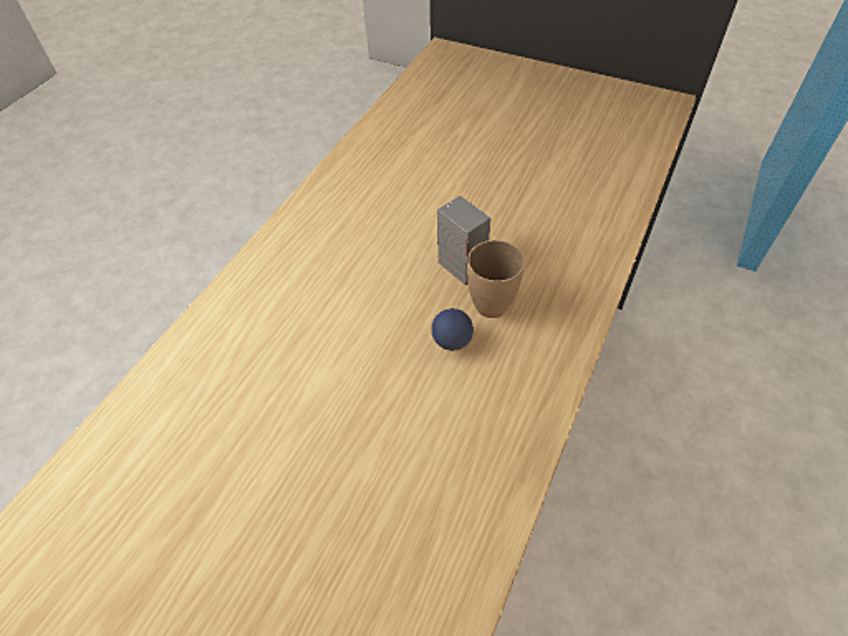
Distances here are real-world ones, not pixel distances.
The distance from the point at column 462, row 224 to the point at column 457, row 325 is 6.5 inches.
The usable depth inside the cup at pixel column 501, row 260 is 4.3 inches.
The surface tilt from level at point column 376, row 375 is 0°.
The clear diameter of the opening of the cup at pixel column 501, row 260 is 3.2 inches.
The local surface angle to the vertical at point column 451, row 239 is 0°.
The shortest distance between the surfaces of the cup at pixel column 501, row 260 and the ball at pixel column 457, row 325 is 1.1 inches.
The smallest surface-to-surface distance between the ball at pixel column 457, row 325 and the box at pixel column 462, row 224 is 3.4 inches.
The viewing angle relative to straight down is 38°.
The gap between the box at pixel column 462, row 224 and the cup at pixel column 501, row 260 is 0.7 inches.
